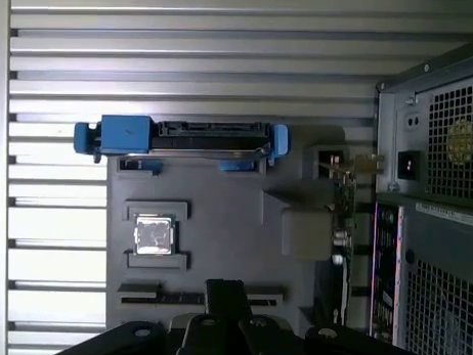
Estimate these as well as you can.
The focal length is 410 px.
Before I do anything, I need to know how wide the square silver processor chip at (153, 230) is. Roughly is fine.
3cm

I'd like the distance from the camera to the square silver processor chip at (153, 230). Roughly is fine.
36cm

